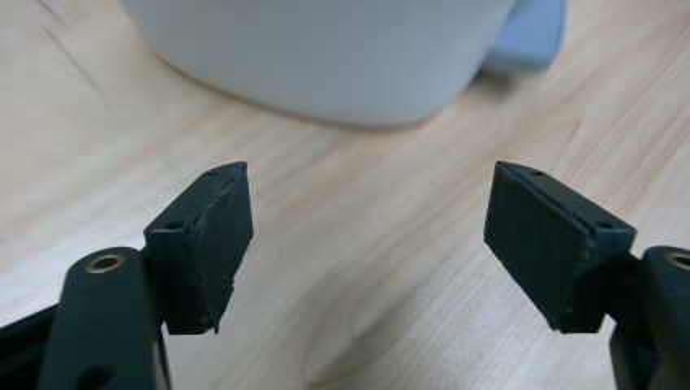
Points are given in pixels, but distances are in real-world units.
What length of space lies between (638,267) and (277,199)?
11.7 centimetres

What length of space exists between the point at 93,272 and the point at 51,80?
0.157 m

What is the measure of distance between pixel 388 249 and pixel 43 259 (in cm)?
12.9

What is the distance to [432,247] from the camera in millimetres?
142

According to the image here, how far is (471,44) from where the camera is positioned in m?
0.135

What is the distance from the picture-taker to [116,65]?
0.176 meters

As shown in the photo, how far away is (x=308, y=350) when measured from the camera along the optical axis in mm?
121

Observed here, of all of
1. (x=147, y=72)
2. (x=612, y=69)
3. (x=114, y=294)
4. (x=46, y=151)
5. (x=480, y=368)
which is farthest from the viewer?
(x=612, y=69)

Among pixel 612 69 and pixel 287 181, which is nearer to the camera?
pixel 287 181

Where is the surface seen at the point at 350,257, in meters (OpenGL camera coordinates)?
(0.002, -0.024, -0.138)

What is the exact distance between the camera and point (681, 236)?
15.0cm

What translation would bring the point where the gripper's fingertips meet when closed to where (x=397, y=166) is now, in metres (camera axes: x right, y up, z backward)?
(0.014, 0.015, -0.047)

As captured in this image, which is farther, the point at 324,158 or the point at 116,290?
the point at 324,158

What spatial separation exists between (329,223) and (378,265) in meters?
0.026

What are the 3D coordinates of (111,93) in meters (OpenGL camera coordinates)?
(-0.112, 0.049, -0.168)

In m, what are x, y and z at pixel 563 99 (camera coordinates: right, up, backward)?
(0.115, 0.050, -0.184)

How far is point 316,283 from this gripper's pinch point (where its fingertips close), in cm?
4.3

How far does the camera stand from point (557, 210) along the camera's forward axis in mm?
78

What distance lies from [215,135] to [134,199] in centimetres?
4.3

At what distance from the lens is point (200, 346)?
0.391ft

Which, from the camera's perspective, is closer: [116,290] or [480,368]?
[116,290]

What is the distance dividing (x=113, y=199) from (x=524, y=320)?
167 millimetres

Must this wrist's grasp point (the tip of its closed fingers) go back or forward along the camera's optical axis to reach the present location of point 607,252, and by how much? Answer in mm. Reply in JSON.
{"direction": "back", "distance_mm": 42}

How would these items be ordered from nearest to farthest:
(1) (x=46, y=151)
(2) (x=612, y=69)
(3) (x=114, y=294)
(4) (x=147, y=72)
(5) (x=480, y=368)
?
(3) (x=114, y=294) → (5) (x=480, y=368) → (1) (x=46, y=151) → (4) (x=147, y=72) → (2) (x=612, y=69)

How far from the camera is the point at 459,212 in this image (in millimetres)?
150

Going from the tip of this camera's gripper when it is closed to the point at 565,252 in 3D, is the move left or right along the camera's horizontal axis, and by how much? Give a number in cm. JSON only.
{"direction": "right", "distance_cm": 3.7}

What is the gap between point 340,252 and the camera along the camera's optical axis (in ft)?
0.454
